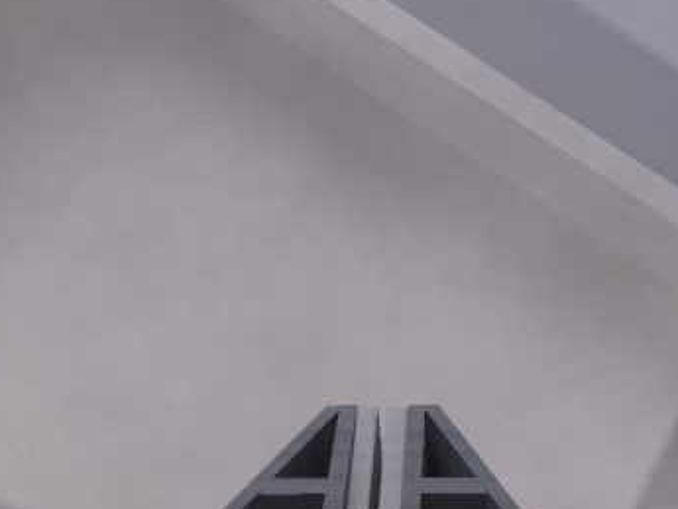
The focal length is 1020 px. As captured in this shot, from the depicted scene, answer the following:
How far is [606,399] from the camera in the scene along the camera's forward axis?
241 millimetres

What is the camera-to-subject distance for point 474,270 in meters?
0.242

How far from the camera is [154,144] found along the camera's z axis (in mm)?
240

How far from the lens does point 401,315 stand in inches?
9.42

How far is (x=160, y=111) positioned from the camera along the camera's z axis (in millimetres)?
241

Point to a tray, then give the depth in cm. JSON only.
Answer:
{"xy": [156, 256], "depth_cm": 23.7}

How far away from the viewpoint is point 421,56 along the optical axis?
20.8 centimetres
